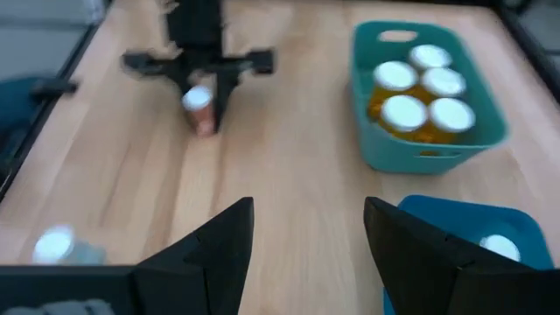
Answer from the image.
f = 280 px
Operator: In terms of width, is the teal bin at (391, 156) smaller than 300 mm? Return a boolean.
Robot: True
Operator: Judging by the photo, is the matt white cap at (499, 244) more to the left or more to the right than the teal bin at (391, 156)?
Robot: Right
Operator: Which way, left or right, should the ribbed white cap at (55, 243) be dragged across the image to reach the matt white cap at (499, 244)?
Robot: Right
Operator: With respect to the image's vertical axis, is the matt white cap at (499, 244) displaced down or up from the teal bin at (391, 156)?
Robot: Down
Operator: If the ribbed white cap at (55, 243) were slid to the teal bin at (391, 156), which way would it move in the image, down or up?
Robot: Up
